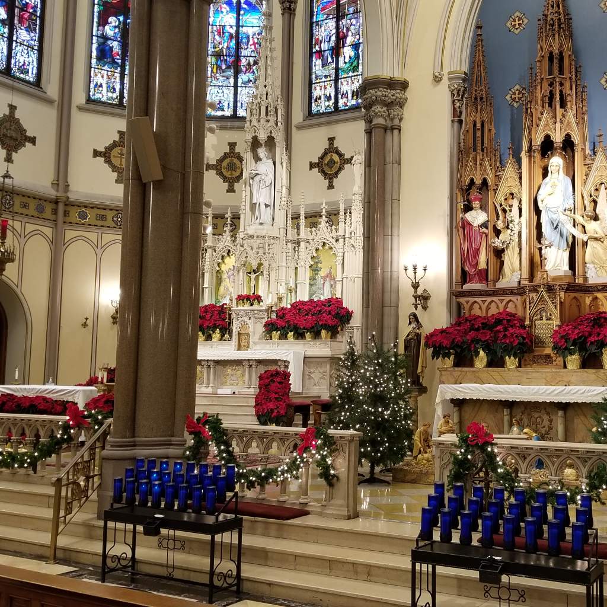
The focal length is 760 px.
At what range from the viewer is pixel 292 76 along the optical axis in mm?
20656

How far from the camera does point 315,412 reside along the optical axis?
12.2 meters

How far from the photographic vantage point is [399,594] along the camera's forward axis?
5812 millimetres

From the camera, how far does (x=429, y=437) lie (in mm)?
11031

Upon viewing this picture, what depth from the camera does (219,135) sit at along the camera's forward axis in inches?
837

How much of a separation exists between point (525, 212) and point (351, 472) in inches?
280

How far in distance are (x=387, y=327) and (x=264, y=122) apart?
535 cm

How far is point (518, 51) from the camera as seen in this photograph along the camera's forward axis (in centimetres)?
1460

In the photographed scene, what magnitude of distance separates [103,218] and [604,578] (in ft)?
53.1

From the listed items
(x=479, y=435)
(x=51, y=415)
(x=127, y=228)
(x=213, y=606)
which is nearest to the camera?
(x=213, y=606)

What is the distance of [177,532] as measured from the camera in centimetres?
718

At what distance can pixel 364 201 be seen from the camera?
14914 millimetres

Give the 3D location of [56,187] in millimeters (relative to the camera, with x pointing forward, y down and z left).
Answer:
(19000, -2894, 6165)

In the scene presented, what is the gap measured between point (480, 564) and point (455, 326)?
7881mm

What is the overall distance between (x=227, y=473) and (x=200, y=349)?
29.0ft

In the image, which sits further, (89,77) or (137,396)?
(89,77)

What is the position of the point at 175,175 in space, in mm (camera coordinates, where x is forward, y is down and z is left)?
(8219, -1386, 1386)

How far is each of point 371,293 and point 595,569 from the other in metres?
9.83

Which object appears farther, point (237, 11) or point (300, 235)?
point (237, 11)

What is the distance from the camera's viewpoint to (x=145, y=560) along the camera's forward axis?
6.71 meters

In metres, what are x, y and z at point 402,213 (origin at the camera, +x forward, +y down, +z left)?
(14.64, -1.74, -1.90)

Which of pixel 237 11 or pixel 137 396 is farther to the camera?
pixel 237 11

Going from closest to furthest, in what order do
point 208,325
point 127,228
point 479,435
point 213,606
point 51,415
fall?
point 213,606
point 479,435
point 127,228
point 51,415
point 208,325
